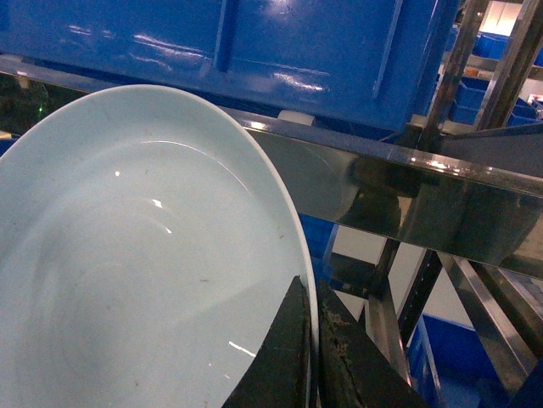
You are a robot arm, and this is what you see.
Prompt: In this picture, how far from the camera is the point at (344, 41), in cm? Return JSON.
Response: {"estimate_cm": 18.7}

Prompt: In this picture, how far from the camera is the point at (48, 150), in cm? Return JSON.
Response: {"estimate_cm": 14.4}

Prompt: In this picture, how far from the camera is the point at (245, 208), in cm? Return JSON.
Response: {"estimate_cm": 11.8}

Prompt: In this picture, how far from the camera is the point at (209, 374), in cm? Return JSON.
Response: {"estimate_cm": 10.7}

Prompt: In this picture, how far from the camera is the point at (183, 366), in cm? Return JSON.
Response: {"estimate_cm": 11.3}

